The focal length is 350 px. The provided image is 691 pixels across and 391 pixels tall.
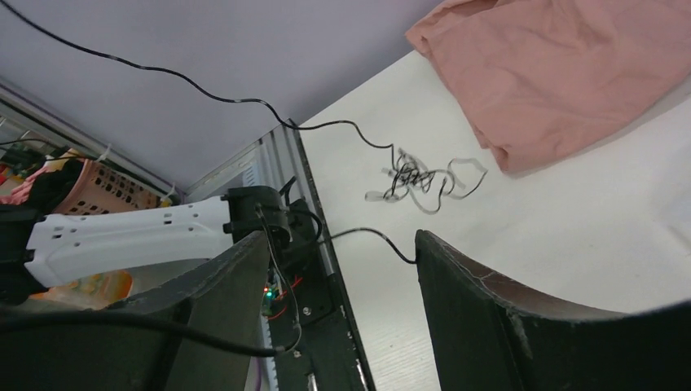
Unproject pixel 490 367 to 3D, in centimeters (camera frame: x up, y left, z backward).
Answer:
(-3.6, -3.1, -7.3)

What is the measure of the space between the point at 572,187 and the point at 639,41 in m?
0.174

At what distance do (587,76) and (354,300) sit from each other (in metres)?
0.391

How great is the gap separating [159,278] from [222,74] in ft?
1.302

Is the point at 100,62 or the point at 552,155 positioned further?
the point at 100,62

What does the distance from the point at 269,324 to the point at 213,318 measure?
0.433 m

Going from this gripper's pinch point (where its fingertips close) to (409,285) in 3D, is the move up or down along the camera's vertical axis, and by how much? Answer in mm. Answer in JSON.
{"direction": "down", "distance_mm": 90}

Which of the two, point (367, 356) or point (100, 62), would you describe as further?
point (100, 62)

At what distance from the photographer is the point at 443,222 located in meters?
0.442

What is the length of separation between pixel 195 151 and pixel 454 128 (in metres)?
0.502

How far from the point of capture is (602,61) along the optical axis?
1.319 ft

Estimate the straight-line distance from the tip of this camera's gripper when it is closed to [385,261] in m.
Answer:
0.318

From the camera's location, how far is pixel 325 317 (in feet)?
1.491

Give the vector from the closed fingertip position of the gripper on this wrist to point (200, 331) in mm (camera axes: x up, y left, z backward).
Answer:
(-14, 31, 71)

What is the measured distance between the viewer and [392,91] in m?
0.601

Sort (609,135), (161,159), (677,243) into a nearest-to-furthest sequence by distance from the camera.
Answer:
(677,243) → (609,135) → (161,159)

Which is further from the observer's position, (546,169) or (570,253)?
(546,169)

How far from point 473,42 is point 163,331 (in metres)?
0.568

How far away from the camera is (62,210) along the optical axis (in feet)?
2.135

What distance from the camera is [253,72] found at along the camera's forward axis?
0.627 meters

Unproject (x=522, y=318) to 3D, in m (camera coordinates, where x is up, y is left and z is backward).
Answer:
(-0.021, -0.031, -0.060)

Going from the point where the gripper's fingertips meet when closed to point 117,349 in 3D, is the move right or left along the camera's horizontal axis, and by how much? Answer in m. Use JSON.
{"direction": "left", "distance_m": 0.032}

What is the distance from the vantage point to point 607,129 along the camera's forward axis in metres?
0.379

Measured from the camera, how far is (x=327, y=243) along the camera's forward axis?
0.515 meters

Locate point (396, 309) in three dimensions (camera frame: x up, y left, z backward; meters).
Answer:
(-0.135, -0.063, -0.418)

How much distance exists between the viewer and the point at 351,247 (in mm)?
492

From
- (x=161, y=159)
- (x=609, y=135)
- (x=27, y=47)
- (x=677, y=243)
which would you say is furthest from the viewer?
(x=161, y=159)
